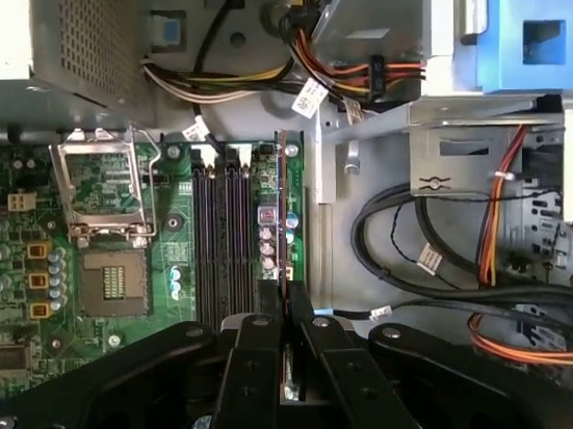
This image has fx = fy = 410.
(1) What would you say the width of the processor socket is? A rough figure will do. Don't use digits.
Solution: four centimetres
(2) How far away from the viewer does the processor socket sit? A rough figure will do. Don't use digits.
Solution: twenty-five centimetres
